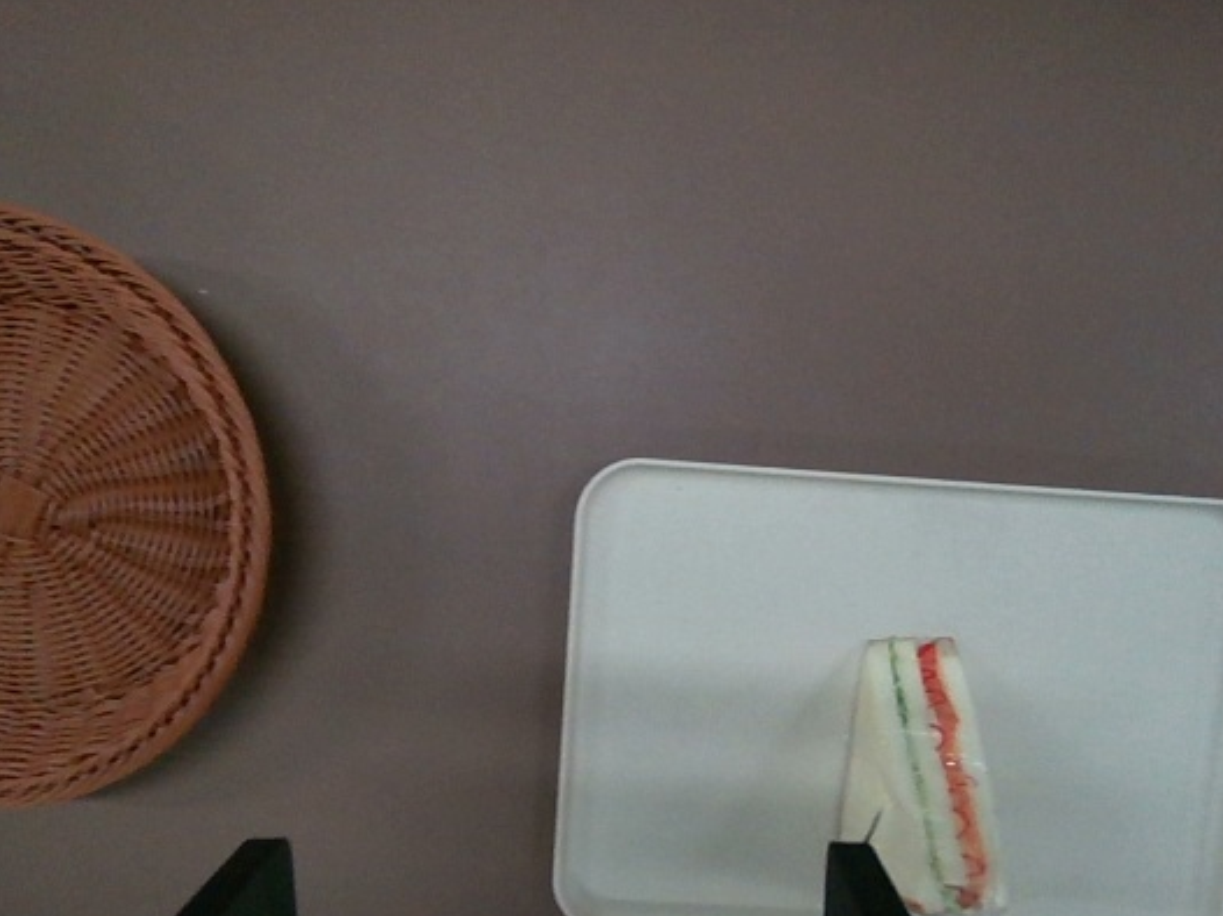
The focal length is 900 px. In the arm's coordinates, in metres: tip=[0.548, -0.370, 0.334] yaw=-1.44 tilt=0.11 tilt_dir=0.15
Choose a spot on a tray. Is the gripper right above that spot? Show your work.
Tray: pixel (698, 691)
Where the gripper would land: (610, 622)
Error right in the picture ≈ 0.048 m
Error up in the picture ≈ -0.039 m
Picture right, in the arm's axes = (cos(yaw), sin(yaw)) = (cos(-1.44), sin(-1.44)) = (0.130, -0.991)
Picture up, in the arm's axes = (-sin(yaw), cos(yaw)) = (0.991, 0.130)
Move = error right × picture right + error up × picture up = 0.048 × (0.130, -0.991) + (-0.039) × (0.991, 0.130) = (-0.032, -0.053) m
New position = tip + move = (0.548, -0.370) + (-0.032, -0.053) = (0.516, -0.423) m
Length of the move = √((-0.032)² + (-0.053)²) = 0.062 m
Lined up (within 0.02 m)? 0.062 ≥ 0.02, so no
